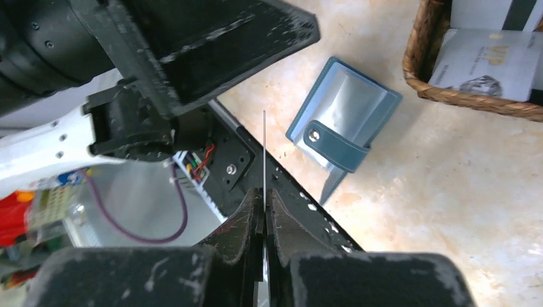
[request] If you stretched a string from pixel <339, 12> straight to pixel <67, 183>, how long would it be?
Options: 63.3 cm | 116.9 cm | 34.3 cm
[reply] 63.3 cm
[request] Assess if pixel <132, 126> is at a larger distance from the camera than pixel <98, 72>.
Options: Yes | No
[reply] Yes
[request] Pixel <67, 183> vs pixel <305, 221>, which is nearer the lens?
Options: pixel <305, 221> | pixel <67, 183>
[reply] pixel <305, 221>
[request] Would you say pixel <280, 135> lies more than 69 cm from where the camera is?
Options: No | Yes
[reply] No
